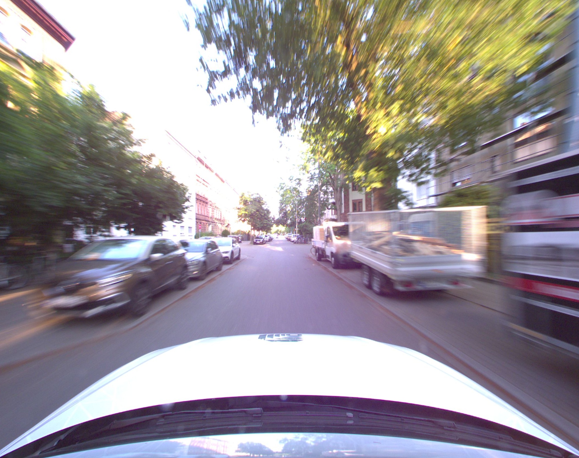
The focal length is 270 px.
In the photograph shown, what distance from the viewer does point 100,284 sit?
4.37 m

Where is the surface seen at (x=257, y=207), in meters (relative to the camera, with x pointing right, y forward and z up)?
(-5.66, 45.66, 3.69)

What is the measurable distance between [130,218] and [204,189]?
38693 mm

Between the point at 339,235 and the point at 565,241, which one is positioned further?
the point at 339,235

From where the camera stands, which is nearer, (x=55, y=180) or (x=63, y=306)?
(x=63, y=306)

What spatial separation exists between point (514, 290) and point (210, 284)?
754 centimetres

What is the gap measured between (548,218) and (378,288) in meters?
4.22

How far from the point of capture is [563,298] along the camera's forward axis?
2675mm

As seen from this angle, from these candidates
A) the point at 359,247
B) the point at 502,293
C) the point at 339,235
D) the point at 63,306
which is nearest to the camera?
the point at 502,293

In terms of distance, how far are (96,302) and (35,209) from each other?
5532 millimetres

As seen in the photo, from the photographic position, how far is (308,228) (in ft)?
213

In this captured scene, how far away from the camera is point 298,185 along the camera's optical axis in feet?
139

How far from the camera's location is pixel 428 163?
11.1 metres

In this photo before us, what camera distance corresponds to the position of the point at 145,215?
51.7 ft

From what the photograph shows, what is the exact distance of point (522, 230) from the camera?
3115mm

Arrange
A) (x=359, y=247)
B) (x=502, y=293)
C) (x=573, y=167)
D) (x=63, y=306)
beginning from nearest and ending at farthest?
(x=573, y=167), (x=502, y=293), (x=63, y=306), (x=359, y=247)

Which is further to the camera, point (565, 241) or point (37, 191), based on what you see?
point (37, 191)

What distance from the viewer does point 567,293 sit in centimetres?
266

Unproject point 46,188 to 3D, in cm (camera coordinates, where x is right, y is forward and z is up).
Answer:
(-813, 853, 135)

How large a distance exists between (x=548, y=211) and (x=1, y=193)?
12869mm

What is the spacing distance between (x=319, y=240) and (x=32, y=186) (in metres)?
12.2

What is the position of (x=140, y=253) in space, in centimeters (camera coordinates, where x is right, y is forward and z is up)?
(-348, 602, -56)

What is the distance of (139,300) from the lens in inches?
196
